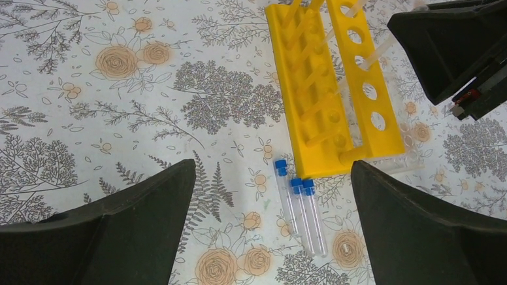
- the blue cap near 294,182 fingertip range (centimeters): 16.8
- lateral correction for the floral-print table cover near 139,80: left
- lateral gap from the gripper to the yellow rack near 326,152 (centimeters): 5.8 right
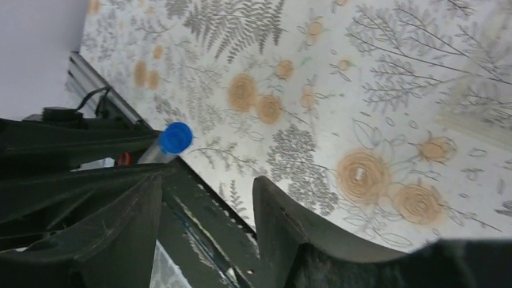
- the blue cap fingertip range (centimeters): 2.3
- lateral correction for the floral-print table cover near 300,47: right
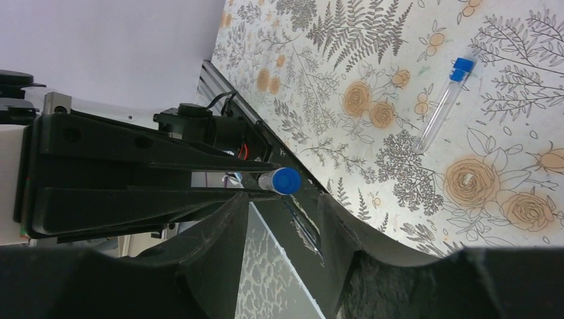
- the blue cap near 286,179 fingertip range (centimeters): 1.4
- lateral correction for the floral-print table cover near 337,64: right
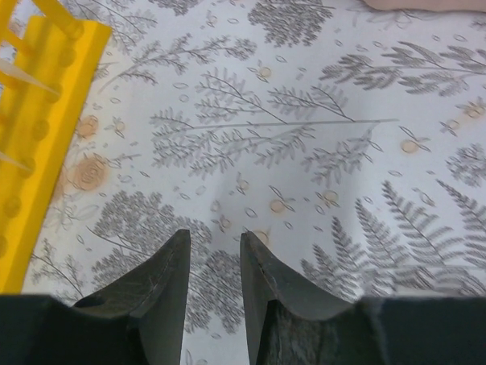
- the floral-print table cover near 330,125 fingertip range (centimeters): 12.7
